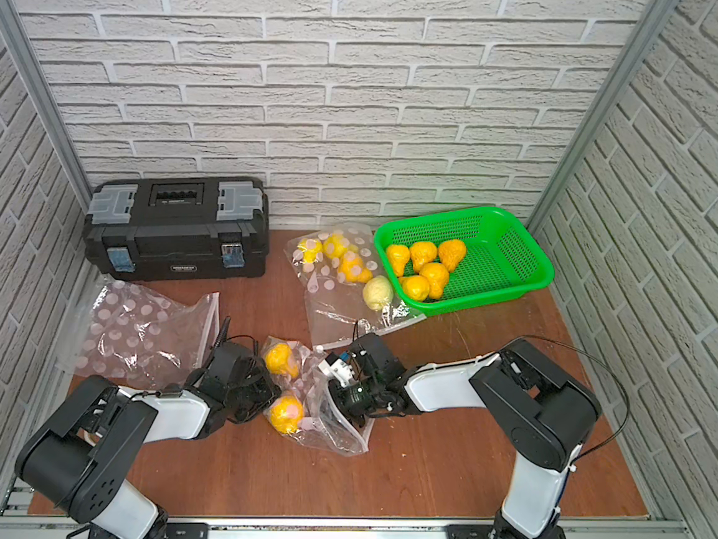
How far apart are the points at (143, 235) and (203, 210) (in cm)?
14.1
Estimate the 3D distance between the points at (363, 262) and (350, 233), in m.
0.088
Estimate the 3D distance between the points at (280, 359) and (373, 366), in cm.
21.2
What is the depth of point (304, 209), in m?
1.226
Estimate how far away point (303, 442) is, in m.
0.845
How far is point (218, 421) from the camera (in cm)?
69.8
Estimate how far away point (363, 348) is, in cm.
77.5
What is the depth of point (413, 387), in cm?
69.3
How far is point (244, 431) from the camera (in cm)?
88.5
